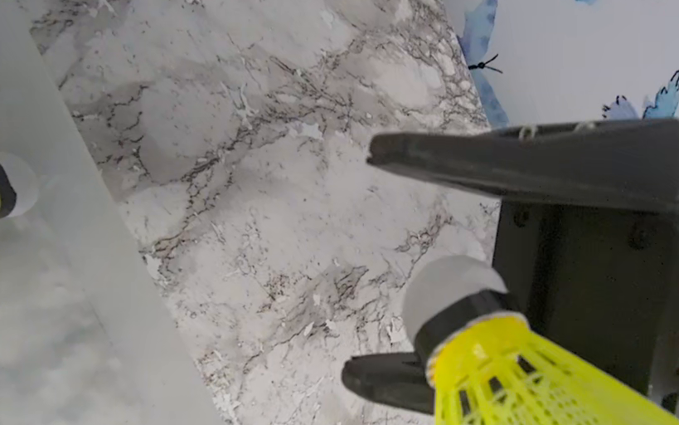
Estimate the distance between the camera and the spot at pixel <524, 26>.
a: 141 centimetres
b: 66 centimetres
b
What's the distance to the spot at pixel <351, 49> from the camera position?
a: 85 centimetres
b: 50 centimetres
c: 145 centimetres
b
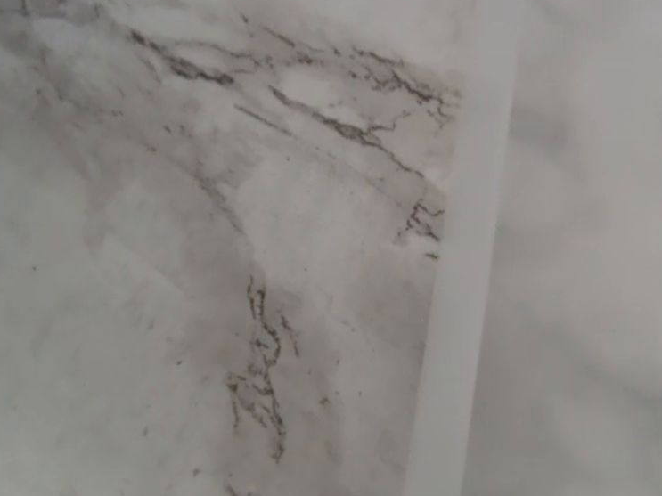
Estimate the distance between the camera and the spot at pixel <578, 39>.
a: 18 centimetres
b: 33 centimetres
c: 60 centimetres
a
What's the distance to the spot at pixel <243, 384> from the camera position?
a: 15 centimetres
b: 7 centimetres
a
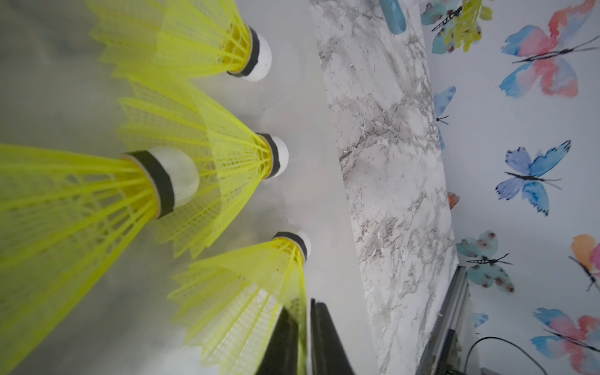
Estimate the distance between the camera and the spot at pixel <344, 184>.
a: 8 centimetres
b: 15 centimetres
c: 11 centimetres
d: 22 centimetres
d
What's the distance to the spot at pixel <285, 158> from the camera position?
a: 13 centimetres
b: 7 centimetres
a
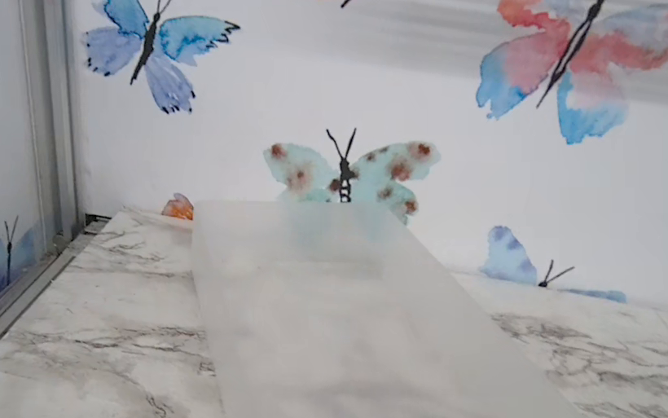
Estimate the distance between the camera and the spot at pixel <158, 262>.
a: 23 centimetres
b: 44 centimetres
b
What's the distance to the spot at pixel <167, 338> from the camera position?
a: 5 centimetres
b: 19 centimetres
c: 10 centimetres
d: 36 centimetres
d
